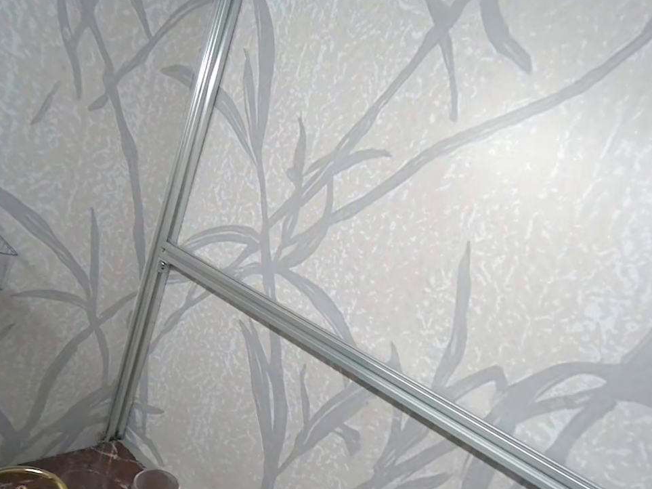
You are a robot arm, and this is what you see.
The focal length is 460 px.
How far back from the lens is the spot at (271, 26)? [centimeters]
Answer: 86.1 centimeters
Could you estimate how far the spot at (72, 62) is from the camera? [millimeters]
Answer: 733 millimeters
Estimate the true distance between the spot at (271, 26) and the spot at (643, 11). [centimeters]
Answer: 55.9 centimeters
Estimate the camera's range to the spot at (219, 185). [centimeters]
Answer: 88.9 centimeters
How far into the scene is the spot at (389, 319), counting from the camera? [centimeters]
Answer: 67.5 centimeters
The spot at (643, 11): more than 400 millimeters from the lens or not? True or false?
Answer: True
